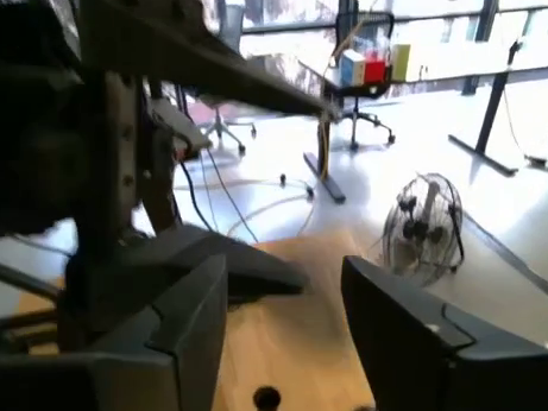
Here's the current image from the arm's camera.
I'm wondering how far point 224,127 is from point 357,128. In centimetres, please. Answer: 128.9 centimetres
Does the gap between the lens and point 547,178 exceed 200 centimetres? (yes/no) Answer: yes
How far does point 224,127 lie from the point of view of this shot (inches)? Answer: 148.2 inches
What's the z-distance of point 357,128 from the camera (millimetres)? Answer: 3723 millimetres
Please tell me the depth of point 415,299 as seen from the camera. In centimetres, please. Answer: 7.8 centimetres
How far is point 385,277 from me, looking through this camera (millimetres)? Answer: 90 millimetres
